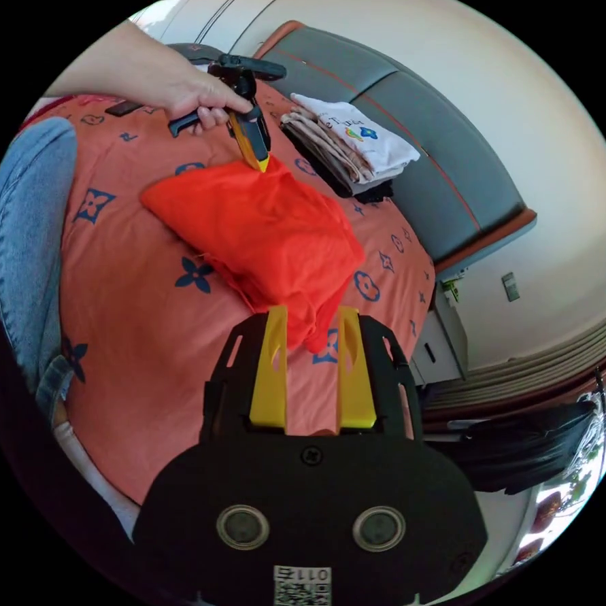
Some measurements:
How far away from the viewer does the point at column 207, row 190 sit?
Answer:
around 8.7 in
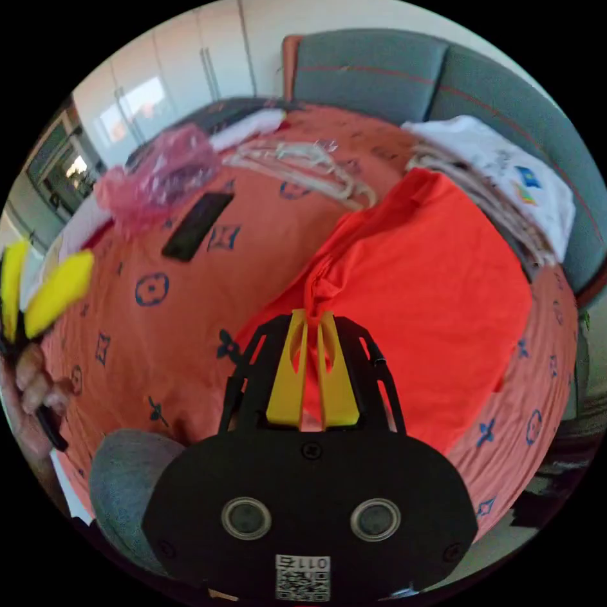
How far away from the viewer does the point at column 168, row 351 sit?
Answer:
around 6.8 in
